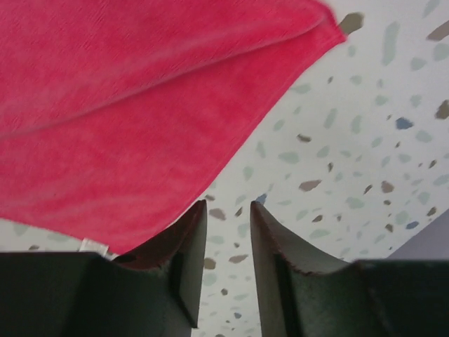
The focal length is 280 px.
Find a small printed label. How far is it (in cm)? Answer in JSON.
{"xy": [88, 245], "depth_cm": 28.0}
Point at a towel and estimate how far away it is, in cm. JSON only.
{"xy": [131, 98], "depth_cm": 21.1}
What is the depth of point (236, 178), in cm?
26.3
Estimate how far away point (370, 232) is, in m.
0.33
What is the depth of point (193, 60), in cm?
20.3
